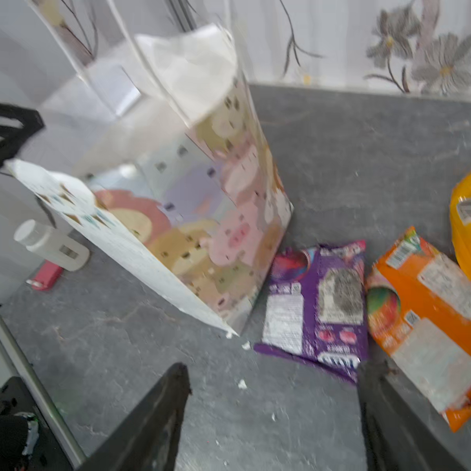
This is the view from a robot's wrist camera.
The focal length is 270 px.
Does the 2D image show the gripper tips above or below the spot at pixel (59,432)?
above
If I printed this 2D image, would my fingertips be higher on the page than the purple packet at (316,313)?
no
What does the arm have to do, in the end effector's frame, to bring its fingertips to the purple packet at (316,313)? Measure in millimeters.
56 mm right, 135 mm down, 171 mm forward
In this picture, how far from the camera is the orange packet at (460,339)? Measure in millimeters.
262 mm
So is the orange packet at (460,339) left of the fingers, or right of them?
right
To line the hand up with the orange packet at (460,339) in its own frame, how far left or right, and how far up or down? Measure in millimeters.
189 mm right, 123 mm down
